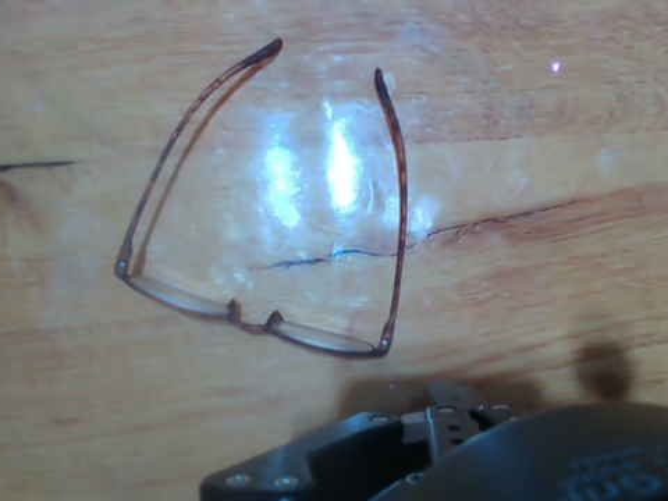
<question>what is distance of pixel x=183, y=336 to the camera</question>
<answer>0.314 m</answer>
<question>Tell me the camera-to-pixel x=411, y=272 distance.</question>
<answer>0.313 m</answer>
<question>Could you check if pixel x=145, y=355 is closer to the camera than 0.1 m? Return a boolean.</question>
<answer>false</answer>
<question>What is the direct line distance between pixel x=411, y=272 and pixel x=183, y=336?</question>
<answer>0.118 m</answer>
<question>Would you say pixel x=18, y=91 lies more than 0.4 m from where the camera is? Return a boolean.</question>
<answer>false</answer>
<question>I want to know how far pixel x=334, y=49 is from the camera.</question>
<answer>0.318 m</answer>
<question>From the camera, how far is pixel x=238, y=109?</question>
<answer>0.318 m</answer>
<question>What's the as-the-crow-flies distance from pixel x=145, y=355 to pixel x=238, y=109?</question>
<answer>0.131 m</answer>
